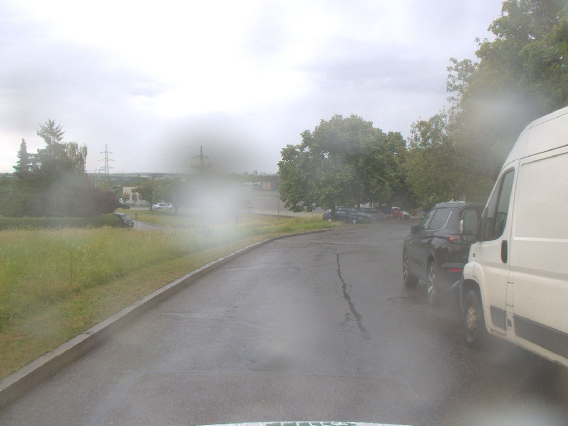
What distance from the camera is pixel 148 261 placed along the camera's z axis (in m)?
13.5

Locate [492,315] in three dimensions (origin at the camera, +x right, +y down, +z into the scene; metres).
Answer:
(2.23, 1.05, 6.15)

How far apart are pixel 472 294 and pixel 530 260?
1962 millimetres

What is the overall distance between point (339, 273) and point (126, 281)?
5.56m

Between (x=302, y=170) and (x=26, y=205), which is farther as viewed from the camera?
(x=26, y=205)

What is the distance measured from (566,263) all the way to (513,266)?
43.5 inches

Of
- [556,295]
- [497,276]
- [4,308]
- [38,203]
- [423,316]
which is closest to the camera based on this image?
[556,295]

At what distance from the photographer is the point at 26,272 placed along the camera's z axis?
984 centimetres

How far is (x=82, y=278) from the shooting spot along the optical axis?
32.2 ft

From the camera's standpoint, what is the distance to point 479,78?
1167cm

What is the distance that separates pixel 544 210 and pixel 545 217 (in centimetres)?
8

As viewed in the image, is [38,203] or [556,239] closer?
[556,239]

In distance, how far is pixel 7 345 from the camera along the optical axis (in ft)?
19.5

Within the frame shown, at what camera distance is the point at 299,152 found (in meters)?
50.1

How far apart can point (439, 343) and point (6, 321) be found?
5.18 meters

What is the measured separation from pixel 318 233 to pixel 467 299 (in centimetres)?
2785

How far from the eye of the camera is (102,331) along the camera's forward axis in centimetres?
681

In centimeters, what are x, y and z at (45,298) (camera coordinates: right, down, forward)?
(-341, 116, 817)

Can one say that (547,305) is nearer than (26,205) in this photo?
Yes

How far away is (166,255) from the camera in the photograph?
595 inches

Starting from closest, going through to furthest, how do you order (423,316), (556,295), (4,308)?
(556,295) < (4,308) < (423,316)

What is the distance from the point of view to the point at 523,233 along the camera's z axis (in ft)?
19.5

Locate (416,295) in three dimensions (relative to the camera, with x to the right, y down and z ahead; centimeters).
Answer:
(249, 149, 1081)
